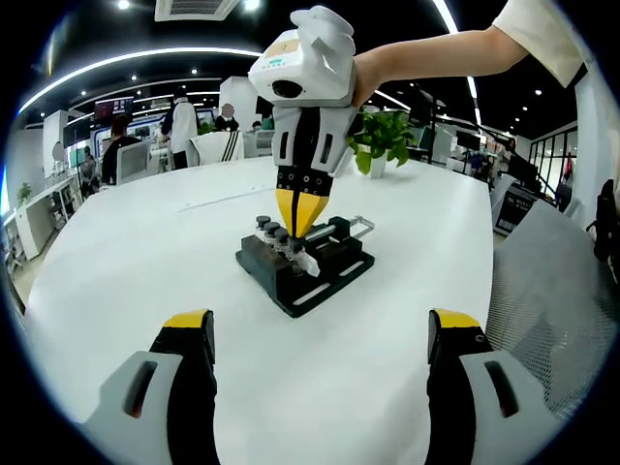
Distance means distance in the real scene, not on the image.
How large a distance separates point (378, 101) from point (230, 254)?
5.79 metres

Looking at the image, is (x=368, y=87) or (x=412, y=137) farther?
(x=412, y=137)

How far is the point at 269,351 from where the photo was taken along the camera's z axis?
0.15 meters

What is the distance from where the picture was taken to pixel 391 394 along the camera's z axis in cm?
11.4

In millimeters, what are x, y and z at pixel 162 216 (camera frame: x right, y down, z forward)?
(-354, -22, 374)

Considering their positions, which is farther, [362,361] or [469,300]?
[469,300]

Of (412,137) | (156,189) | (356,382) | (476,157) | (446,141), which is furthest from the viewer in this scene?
(446,141)

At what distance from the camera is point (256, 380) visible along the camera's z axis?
0.406 ft

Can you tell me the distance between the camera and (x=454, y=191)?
2.578 ft

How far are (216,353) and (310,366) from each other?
0.271ft

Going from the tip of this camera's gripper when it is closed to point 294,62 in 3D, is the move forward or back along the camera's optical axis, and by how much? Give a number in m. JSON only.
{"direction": "back", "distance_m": 0.020}

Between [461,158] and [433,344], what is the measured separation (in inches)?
221.49

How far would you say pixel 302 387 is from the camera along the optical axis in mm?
123

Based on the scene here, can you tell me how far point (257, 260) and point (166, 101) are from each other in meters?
6.23

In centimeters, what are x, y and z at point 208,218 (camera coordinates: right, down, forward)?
(-22.0, -1.6, 37.9)

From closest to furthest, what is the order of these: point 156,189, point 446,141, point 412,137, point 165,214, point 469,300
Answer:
point 469,300 → point 165,214 → point 156,189 → point 412,137 → point 446,141

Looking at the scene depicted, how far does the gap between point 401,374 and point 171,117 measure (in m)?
2.50

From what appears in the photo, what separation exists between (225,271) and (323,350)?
0.519 feet

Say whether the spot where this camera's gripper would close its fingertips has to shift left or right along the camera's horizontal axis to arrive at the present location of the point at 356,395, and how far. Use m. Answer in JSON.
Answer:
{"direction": "right", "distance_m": 0.027}

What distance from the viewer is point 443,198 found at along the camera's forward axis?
0.64 m

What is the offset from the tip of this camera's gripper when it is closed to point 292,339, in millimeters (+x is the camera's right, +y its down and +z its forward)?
(-26, 44, 50)

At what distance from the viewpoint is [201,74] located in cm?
321.4

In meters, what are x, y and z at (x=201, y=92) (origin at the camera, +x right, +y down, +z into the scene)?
(-3.110, -3.614, 4.047)

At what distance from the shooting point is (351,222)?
0.32 meters

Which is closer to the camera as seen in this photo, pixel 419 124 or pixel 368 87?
pixel 368 87

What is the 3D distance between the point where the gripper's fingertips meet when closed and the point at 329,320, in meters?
0.08

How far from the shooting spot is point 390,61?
0.512ft
